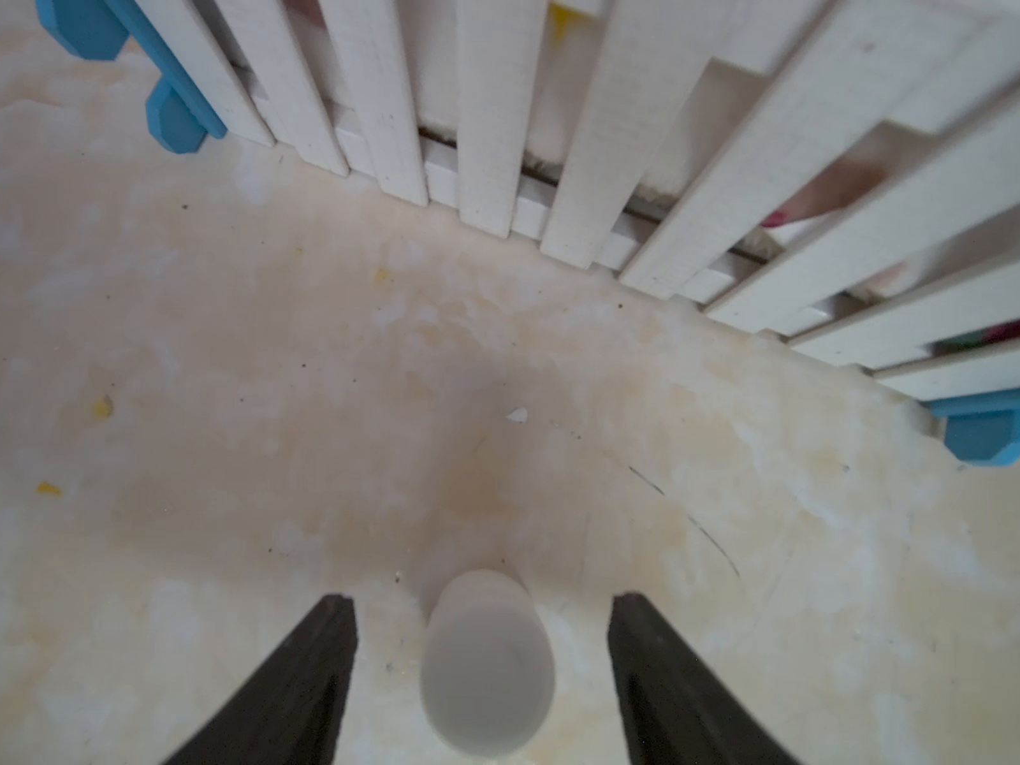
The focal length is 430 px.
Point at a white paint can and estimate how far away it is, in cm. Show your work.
Pixel: (485, 668)
Edge pixels: (421, 663), (554, 663)
Apparent span = 554 - 421 = 133 px
True span ≈ 3.3 cm
Distance from the camera = focal length × true span / apparent span = 430 × 3.3 / 133 = 10.7 cm
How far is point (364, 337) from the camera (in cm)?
15.3
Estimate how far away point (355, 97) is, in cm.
11.9
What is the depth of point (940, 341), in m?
0.128
